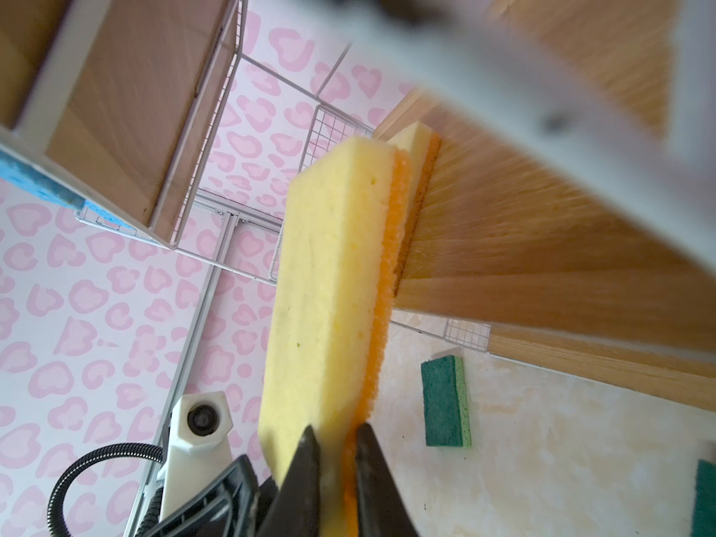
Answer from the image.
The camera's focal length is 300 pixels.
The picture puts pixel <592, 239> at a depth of 10 centimetres.
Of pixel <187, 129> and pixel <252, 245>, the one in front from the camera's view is pixel <187, 129>.
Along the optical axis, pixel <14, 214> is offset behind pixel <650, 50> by 51 centimetres.
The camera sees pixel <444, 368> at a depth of 47 centimetres.
